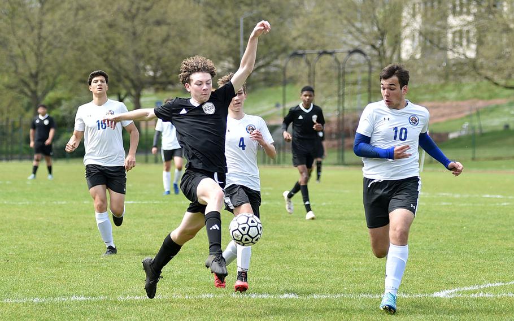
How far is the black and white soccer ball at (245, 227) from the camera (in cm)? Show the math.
Opposite edges: (229, 230), (262, 230)
Actual size ≈ 26.5 cm
Size in pixels = 262 - 229 = 33 px
Focal length ≈ 1410 px
Distance = focal length * actual size / size in pixels = 1410 * 26.5 / 33 = 1132.3 cm
